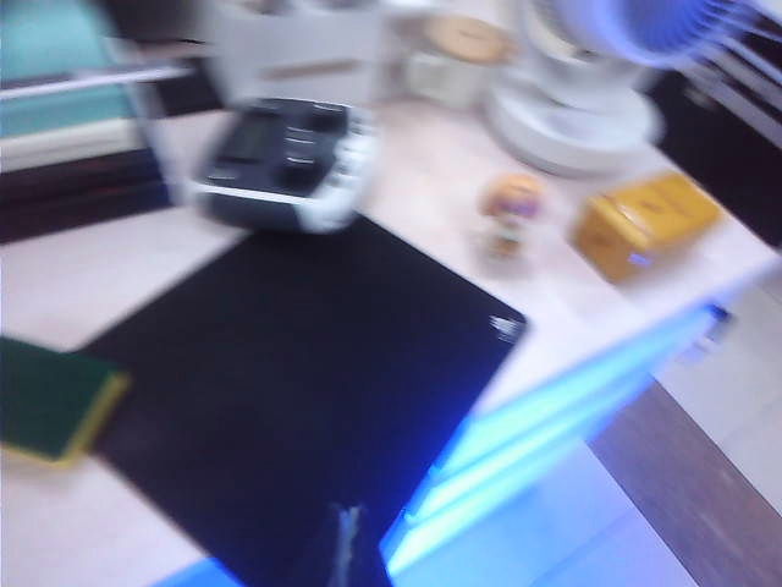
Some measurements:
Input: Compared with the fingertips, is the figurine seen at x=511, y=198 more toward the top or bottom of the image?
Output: top
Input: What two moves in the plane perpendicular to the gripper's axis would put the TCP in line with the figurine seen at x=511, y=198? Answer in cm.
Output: right by 10.2, down by 8.4
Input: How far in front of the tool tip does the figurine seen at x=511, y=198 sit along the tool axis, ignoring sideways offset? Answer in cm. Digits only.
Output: 40.7
